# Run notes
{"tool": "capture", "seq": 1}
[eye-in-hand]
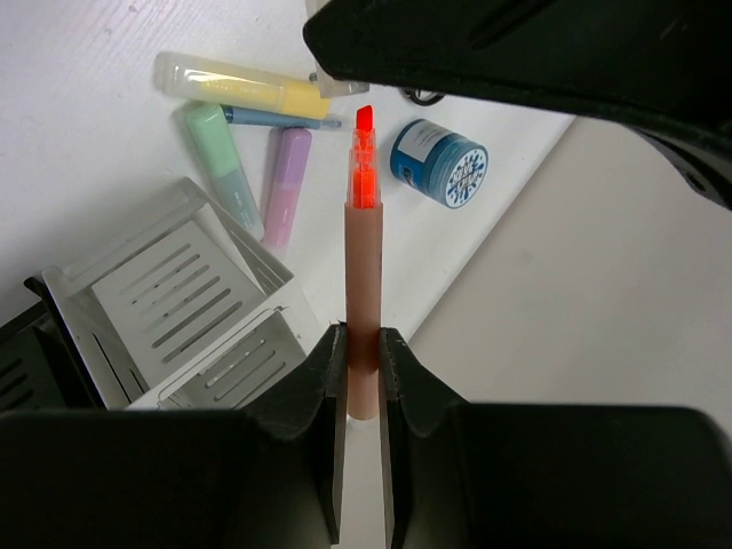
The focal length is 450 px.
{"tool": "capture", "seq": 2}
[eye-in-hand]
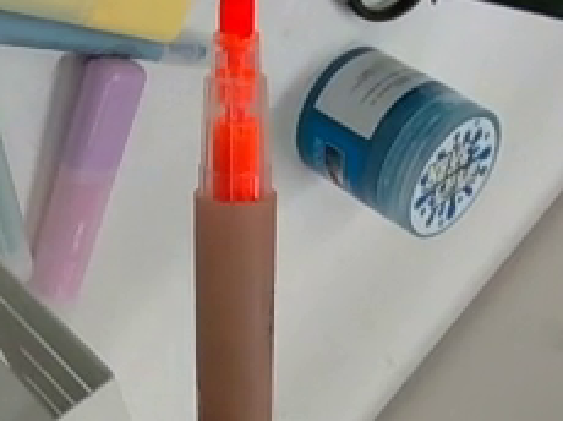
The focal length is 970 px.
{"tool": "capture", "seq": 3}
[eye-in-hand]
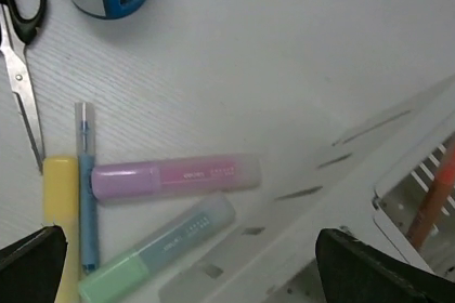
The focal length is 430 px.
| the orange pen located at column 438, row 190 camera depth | 0.230 m |
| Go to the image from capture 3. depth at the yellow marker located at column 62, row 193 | 0.283 m |
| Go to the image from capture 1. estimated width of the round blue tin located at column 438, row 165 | 0.061 m |
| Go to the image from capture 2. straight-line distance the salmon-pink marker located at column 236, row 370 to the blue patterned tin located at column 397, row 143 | 0.302 m |
